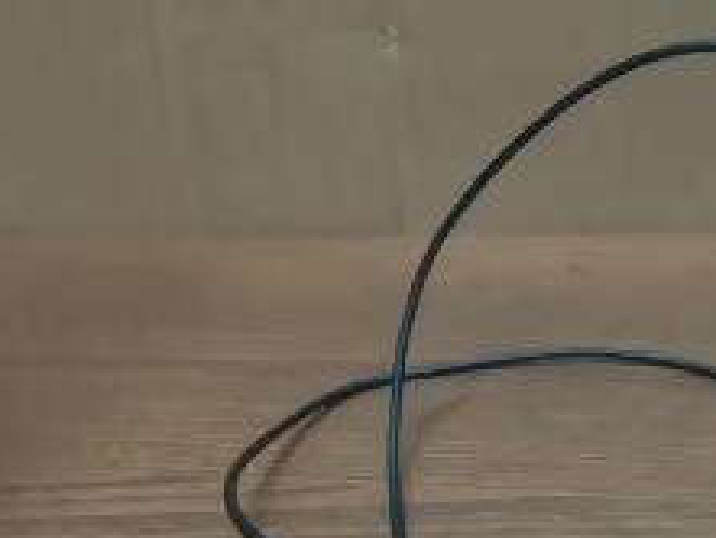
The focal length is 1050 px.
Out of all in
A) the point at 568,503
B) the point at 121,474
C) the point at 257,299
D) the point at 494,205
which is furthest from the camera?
the point at 494,205

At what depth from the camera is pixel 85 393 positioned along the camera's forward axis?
526 millimetres

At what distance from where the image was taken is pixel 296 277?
24.30 inches

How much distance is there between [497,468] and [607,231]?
0.242 meters

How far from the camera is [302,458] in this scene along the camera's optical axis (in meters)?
0.451

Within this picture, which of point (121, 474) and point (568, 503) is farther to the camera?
point (121, 474)

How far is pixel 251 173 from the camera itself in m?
0.677

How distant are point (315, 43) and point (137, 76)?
0.119 metres

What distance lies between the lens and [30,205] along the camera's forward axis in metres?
0.736

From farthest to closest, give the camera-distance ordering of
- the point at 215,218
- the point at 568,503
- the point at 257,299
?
the point at 215,218, the point at 257,299, the point at 568,503

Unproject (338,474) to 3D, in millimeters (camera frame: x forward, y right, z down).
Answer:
(438, -7, 85)

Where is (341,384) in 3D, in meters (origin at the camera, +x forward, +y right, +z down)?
(0.503, -0.006, 0.054)

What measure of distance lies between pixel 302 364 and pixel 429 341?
0.208ft

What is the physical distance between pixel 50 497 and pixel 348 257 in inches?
9.47

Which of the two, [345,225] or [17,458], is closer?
[17,458]

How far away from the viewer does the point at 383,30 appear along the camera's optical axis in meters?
0.614

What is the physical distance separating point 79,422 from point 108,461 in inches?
1.56

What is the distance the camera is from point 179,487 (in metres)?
0.444

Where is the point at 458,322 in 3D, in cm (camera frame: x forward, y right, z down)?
(54.2, 5.3, 2.8)

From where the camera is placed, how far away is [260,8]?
24.84 inches

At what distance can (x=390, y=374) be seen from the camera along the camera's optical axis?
0.500 m

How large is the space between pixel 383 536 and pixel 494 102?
0.985 feet

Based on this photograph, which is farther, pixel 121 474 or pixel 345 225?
pixel 345 225
